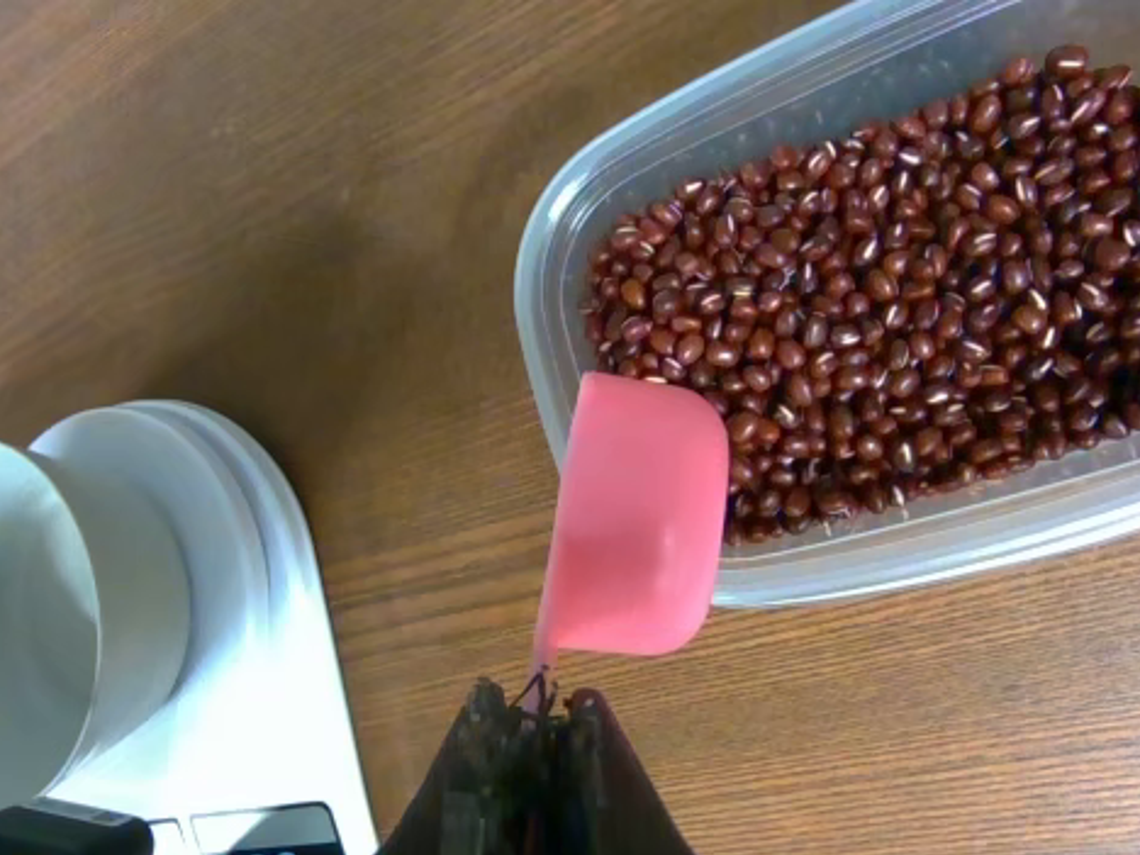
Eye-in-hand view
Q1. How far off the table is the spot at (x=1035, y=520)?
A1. About 7.6cm

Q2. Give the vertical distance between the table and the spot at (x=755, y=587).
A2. About 7.4cm

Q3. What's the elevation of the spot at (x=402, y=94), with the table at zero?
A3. About 0.0cm

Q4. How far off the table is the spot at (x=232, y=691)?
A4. About 3.7cm

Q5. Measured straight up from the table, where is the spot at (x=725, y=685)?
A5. About 0.0cm

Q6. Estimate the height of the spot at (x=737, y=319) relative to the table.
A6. About 5.5cm

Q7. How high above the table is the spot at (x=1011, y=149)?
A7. About 3.8cm

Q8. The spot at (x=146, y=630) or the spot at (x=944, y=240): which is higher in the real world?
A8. The spot at (x=146, y=630)

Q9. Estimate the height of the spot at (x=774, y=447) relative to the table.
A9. About 5.0cm

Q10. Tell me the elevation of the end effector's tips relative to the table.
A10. About 16.1cm

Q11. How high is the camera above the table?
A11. About 24.9cm

